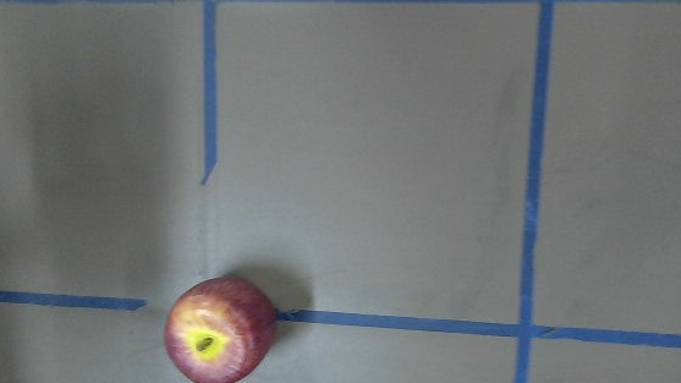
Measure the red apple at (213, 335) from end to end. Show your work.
Real size ~ 7.8 cm
Opposite edges: (180, 370), (259, 290)
Size in the image = sqrt((259 - 180)**2 + (370 - 290)**2) = 112 px
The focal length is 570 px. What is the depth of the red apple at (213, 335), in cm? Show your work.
Distance = focal length * real size / size in the image = 570 * 7.8 / 112 = 39.7 cm
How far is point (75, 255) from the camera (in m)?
0.461
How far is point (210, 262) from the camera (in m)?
0.448
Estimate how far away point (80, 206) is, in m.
0.454
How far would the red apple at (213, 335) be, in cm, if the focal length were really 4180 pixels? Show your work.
Distance = focal length * real size / size in the image = 4180 * 7.8 / 112 = 291.1 cm
